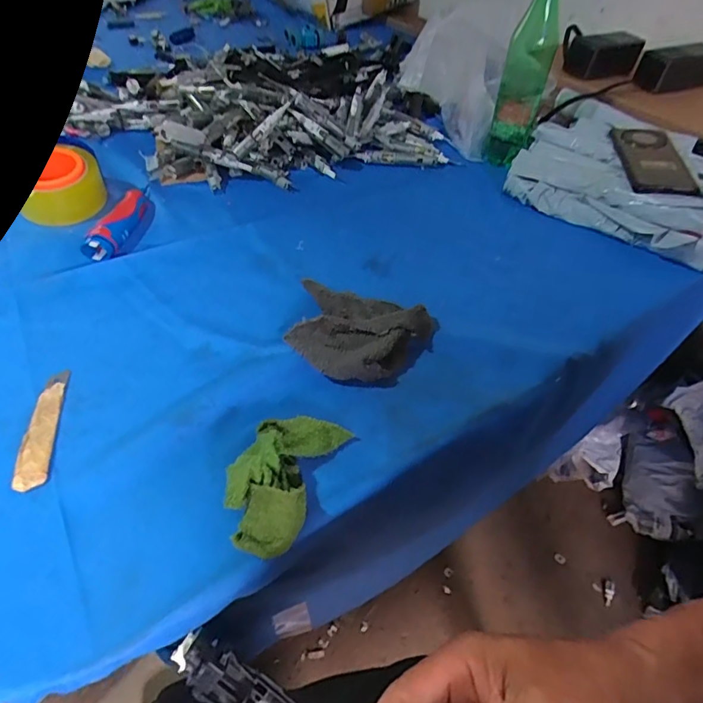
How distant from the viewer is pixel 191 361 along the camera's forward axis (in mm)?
440

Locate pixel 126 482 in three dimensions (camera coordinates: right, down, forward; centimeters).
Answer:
(-16.9, 9.9, 35.7)

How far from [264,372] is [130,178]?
41.2 cm

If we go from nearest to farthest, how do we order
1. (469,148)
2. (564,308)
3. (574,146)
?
(564,308) < (574,146) < (469,148)

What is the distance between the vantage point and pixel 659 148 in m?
0.609

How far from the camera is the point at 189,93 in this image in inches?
28.06

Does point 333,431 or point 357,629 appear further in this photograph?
point 357,629

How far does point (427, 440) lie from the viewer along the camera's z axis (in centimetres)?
39.1

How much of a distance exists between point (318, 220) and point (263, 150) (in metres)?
0.182

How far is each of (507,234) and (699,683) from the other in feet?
1.573

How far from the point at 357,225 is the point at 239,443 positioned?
1.037 feet

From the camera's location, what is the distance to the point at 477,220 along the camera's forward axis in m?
0.610

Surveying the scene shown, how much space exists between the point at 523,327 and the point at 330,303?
0.658 feet

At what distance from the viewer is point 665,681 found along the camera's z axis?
0.219 metres

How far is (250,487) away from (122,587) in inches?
4.09

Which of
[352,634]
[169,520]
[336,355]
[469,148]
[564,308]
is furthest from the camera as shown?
[352,634]

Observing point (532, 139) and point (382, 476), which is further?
point (532, 139)

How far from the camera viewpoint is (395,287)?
52.6 cm

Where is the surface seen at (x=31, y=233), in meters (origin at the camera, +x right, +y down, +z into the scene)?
(-0.379, -0.140, 0.564)

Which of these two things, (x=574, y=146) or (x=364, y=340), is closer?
(x=364, y=340)

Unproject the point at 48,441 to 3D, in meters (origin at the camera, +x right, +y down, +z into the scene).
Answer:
(-0.240, 0.071, 0.376)

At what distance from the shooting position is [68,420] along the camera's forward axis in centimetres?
39.3

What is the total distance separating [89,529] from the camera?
333 millimetres
